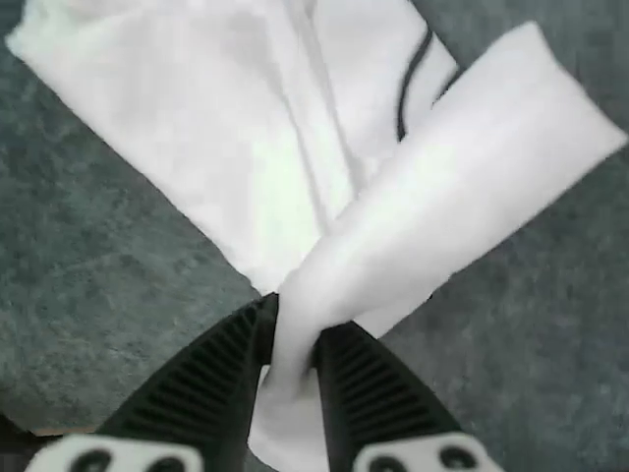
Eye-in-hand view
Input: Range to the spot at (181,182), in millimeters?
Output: around 197 millimeters
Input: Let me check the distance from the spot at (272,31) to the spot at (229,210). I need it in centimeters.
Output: around 7.8 centimeters
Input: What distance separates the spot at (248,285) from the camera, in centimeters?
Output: around 22.2 centimeters
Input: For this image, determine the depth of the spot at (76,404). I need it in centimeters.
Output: around 25.1 centimeters
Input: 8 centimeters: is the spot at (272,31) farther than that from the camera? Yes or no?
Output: yes
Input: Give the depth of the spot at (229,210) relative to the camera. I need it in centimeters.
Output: around 20.3 centimeters
